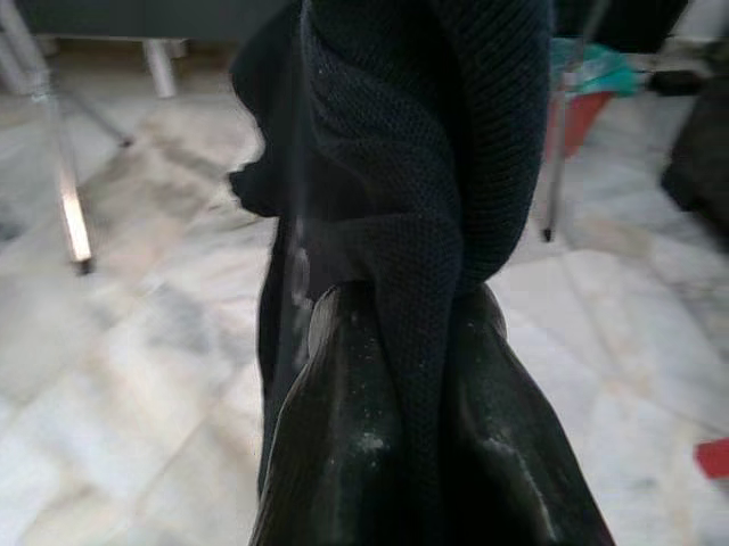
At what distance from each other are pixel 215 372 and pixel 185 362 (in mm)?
60

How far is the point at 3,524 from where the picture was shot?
2.168 feet

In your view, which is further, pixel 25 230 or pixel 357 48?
pixel 25 230

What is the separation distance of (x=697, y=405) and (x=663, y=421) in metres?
0.092

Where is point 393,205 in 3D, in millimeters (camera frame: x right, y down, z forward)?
(3, -10, 67)

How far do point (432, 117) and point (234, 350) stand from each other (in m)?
0.849

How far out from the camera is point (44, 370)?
0.797m

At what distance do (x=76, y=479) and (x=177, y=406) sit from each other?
0.171 m

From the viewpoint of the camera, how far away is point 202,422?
0.775m

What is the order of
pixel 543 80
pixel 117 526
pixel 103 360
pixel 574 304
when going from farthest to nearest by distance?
pixel 574 304 → pixel 103 360 → pixel 117 526 → pixel 543 80

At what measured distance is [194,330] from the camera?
0.869 metres

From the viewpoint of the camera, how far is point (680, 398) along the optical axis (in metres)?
0.906

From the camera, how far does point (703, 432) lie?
876mm

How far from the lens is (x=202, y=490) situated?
2.352ft

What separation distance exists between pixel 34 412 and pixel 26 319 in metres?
0.187

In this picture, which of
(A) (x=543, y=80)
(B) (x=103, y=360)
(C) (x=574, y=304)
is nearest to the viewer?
(A) (x=543, y=80)

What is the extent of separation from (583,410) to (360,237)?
3.066 ft

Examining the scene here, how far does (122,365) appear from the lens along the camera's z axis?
2.676 ft

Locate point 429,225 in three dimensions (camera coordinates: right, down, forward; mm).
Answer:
(8, -6, 61)

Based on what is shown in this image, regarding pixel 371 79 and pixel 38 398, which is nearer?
pixel 371 79

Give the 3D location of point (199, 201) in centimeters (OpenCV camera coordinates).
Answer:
(-39.6, -16.3, 107.1)

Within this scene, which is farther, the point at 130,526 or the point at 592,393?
the point at 592,393

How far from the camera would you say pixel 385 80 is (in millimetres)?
67
